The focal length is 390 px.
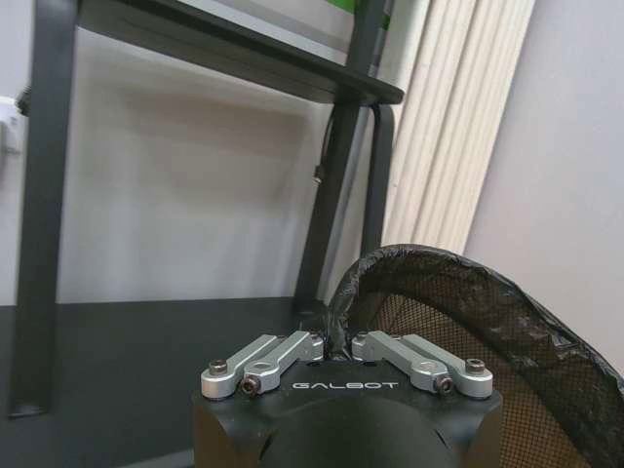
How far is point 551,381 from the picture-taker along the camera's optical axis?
10.22 inches

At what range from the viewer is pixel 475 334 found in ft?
0.948

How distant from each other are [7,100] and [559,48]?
1163 mm

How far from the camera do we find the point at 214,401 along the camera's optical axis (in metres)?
0.135

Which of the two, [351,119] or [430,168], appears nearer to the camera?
[351,119]

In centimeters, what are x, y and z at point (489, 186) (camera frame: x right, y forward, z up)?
(48.8, 106.0, 14.5)

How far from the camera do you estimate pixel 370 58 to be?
0.795 metres

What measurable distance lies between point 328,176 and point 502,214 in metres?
0.516

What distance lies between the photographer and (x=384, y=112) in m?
0.712

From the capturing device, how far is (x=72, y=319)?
0.669 meters

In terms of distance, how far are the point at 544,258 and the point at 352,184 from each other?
0.506 meters

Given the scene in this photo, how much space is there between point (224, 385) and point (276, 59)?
498mm

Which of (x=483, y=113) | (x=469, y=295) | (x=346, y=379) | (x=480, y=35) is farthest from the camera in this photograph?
(x=483, y=113)

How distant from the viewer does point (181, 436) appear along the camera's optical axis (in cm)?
47.8

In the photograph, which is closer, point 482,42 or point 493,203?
point 482,42

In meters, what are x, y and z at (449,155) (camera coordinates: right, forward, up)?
(0.337, 0.950, 0.207)

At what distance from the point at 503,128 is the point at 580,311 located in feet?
1.649

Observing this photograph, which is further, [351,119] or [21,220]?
[351,119]

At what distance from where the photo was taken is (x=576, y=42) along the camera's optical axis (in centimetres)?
89.4

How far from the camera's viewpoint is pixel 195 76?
74.9 centimetres

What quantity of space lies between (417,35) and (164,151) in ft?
1.910

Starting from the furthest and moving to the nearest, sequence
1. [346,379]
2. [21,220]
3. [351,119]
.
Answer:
[351,119] > [21,220] > [346,379]

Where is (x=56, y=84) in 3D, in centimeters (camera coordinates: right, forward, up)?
(-29.1, 42.8, 17.4)
